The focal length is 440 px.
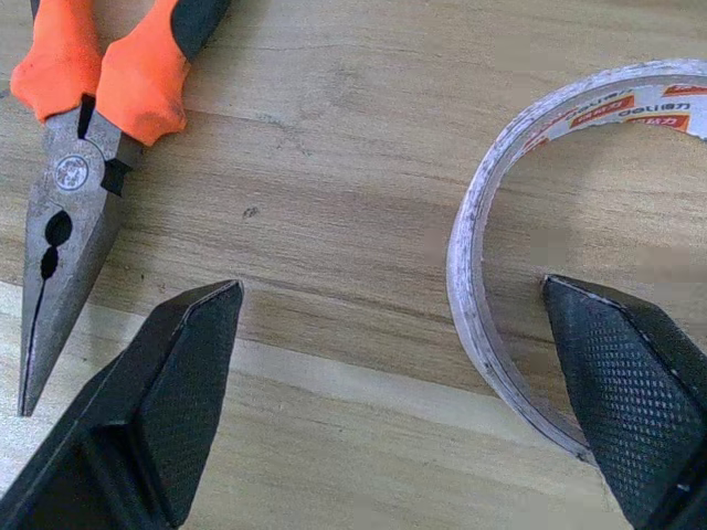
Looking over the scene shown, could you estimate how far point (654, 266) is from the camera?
0.11 meters

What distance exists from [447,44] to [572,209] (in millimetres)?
57

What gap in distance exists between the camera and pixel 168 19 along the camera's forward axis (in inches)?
4.43

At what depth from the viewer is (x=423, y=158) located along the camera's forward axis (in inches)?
4.60

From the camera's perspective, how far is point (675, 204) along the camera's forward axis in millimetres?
109

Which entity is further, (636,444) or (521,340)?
(521,340)

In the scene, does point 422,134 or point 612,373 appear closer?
point 612,373

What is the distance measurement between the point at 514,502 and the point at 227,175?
0.375 feet

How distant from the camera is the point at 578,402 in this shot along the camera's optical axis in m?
0.09

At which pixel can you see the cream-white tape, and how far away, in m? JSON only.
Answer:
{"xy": [477, 276], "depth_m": 0.096}

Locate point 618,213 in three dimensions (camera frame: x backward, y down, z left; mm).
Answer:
(-110, -12, -70)

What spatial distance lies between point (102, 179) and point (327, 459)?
0.301ft

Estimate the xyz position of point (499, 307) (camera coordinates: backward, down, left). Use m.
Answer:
(-0.110, 0.012, -0.040)

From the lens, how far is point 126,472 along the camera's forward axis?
2.31 inches

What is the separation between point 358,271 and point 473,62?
6.6cm

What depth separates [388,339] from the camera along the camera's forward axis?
4.44 inches

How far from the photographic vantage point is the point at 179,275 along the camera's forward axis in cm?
11.9
